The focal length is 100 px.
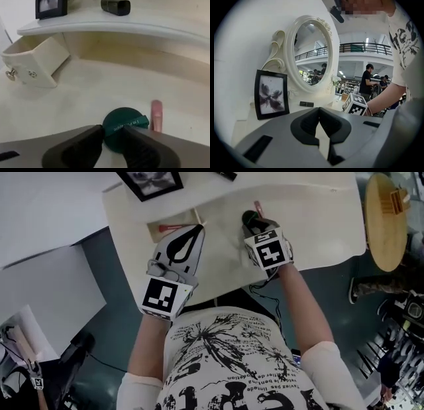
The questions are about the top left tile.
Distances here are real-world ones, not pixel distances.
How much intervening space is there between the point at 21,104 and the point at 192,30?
289 mm

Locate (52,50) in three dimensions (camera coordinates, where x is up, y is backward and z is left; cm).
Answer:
(5.9, -15.9, 9.4)

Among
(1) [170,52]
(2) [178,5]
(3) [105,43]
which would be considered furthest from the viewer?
(3) [105,43]

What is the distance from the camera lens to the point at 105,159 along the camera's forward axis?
0.315 ft

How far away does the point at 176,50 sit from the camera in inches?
7.25

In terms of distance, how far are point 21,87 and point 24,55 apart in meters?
0.110

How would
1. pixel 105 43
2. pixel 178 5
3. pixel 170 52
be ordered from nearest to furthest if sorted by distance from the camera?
pixel 178 5 → pixel 170 52 → pixel 105 43

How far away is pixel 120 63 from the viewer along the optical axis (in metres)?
0.189

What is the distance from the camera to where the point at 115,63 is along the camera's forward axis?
0.625 feet

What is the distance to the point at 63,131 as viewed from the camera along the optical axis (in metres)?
0.123

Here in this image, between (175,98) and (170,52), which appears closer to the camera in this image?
(175,98)

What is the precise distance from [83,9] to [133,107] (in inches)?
8.96

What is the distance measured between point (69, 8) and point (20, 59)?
18.9 cm

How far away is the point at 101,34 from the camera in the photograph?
24.1 centimetres

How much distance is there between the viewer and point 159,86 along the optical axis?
5.78 inches

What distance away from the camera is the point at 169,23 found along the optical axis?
0.093 metres

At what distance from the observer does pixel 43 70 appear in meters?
0.140

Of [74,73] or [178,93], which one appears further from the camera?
[74,73]

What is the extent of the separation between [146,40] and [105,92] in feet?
0.513

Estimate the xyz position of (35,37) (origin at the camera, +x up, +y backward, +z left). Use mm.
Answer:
(123, -220, 191)

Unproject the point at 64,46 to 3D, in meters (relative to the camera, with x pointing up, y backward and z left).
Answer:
(0.074, -0.180, 0.081)

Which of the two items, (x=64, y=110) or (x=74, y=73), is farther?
(x=74, y=73)

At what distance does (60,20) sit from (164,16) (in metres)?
0.174
